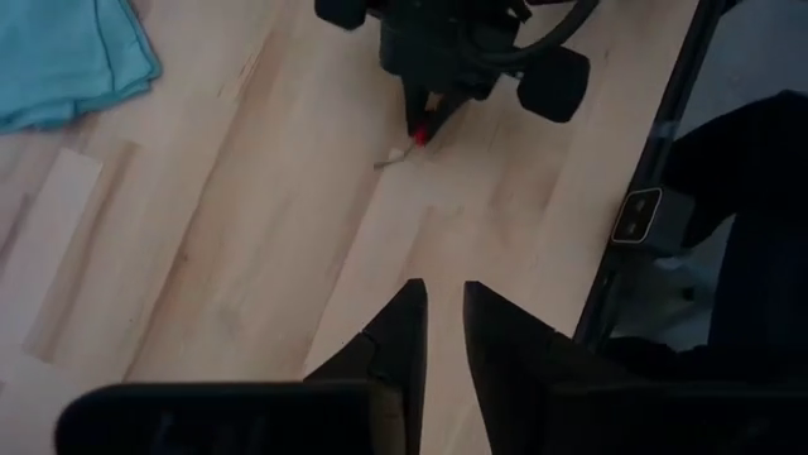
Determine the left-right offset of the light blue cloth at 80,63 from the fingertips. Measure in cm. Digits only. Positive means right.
-29.3
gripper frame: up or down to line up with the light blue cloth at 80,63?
up
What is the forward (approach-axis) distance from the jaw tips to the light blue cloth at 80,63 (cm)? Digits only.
28.0
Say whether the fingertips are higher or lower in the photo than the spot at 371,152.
lower
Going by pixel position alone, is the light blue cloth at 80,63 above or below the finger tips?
above
